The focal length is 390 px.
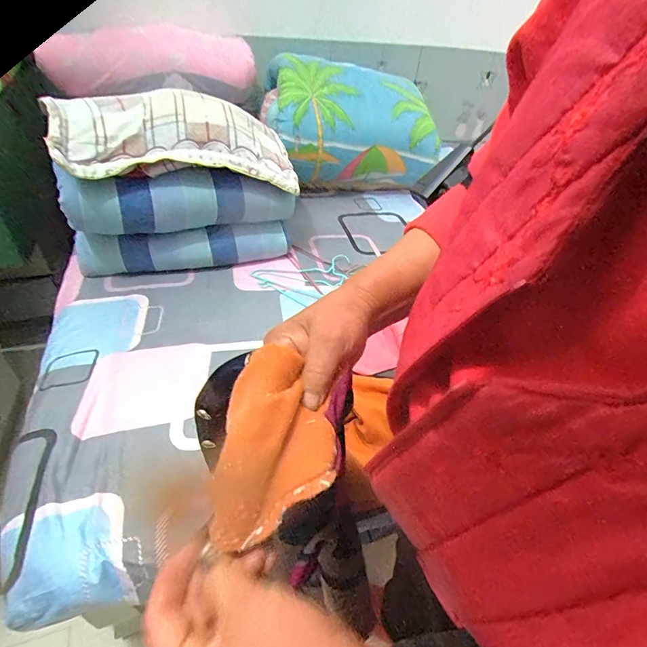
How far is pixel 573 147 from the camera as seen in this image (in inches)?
6.31

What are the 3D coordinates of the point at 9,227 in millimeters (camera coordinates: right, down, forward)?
(-1001, -306, 1231)

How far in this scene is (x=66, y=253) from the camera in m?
1.455

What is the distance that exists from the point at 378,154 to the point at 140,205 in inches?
35.99

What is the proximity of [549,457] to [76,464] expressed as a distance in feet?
2.678

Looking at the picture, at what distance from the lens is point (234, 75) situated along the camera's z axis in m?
1.972

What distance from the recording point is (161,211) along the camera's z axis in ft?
3.380

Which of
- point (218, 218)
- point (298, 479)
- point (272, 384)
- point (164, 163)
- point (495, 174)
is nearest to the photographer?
point (495, 174)

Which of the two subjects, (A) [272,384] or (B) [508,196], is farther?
(A) [272,384]

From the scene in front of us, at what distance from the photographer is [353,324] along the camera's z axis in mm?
292

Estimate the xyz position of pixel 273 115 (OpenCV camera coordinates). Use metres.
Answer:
(-0.176, -0.733, 1.363)

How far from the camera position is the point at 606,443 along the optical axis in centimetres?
11.4

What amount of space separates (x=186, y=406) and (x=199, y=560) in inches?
25.28

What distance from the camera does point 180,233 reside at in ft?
3.579

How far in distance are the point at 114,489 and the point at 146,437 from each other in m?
0.107

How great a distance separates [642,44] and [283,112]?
1343 mm

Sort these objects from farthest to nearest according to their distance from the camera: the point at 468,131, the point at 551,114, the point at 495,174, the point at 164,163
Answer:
1. the point at 468,131
2. the point at 164,163
3. the point at 495,174
4. the point at 551,114

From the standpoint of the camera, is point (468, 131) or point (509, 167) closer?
point (509, 167)

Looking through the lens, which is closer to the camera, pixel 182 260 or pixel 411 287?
pixel 411 287

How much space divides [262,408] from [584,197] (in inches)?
7.70

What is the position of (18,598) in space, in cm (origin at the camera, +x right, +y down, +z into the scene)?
(-45.1, 40.7, 57.2)

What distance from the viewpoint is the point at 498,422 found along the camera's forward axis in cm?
13.2

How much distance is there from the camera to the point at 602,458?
11.5cm
